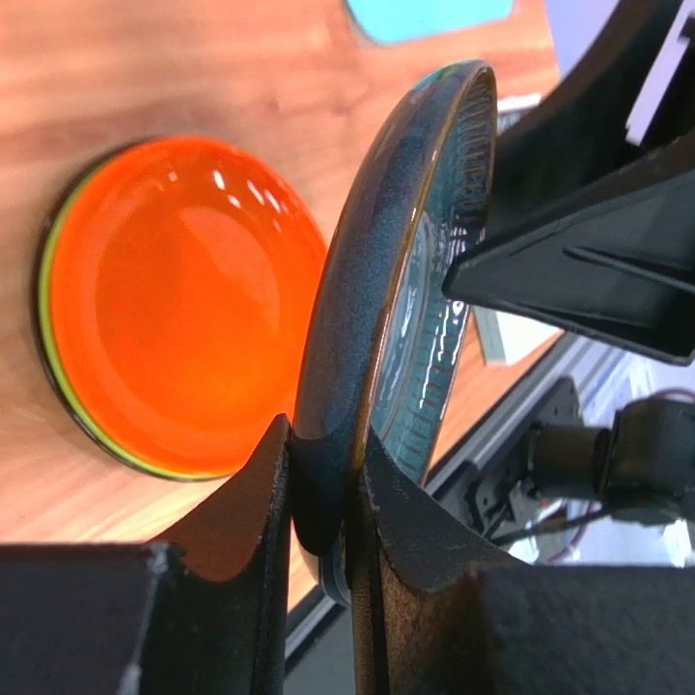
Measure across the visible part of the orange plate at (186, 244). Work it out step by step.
Real size: about 14.6 cm
Edges: (140, 466), (208, 140)
Size in the image = sqrt((208 - 140)^2 + (466 - 140)^2) = 333 px
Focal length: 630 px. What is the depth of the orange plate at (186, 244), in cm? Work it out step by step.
Depth = focal length * real size / size in the image = 630 * 14.6 / 333 = 27.6 cm
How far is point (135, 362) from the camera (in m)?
0.269
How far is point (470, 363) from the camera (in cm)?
48.9
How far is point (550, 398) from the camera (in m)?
0.562
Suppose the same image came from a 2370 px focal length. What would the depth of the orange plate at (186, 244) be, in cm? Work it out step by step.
Depth = focal length * real size / size in the image = 2370 * 14.6 / 333 = 103.9 cm
